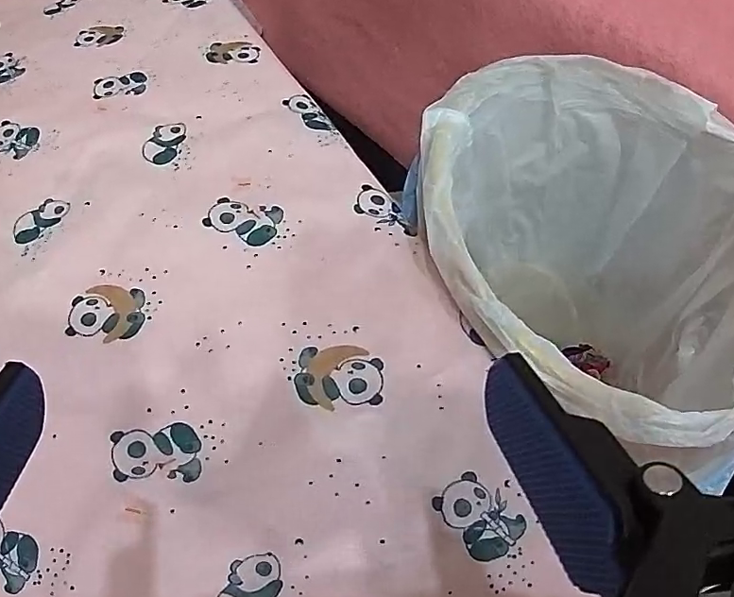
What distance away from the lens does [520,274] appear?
48.2cm

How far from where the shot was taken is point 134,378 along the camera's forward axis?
22.0cm

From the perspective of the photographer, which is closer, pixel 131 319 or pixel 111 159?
pixel 131 319

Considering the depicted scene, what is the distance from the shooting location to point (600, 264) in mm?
456

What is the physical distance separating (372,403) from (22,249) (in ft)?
0.59

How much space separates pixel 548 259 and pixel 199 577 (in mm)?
379

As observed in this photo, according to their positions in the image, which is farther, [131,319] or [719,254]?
[719,254]

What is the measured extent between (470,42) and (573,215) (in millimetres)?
161

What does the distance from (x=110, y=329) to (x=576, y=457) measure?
0.20 meters

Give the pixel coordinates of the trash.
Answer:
(589,360)

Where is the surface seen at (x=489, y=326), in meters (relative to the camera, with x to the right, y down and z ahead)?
(0.050, 0.012, 0.235)

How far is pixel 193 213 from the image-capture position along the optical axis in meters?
0.27

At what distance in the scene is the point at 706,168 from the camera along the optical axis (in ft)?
1.15

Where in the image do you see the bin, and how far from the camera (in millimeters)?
(448, 169), 281 millimeters

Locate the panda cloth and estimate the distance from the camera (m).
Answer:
[70,169], 0.275 m

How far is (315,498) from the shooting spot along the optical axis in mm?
204

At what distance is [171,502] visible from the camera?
196 millimetres

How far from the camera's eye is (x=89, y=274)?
0.24 meters

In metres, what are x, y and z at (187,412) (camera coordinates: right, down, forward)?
(-0.068, 0.046, 0.216)

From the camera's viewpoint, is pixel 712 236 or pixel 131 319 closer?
pixel 131 319
